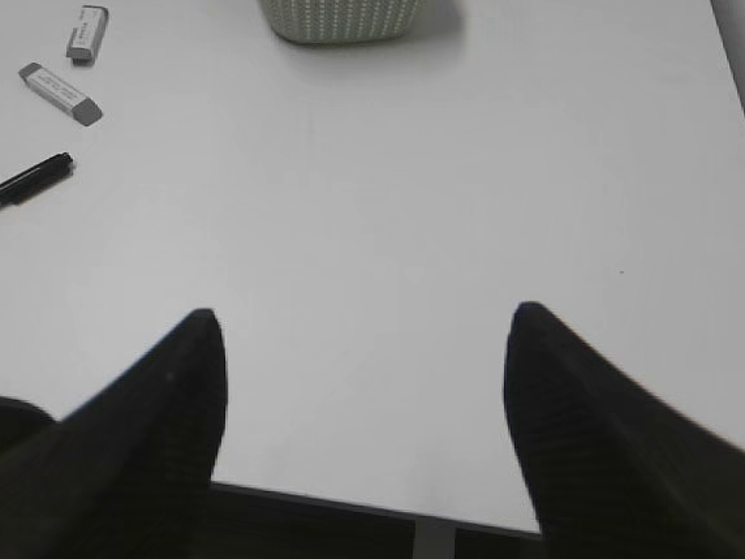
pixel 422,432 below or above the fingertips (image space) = Below
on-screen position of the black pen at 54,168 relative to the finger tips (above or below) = Above
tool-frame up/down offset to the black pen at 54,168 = Down 0.061m
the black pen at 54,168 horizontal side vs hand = Left
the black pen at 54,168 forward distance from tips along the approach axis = 0.281m
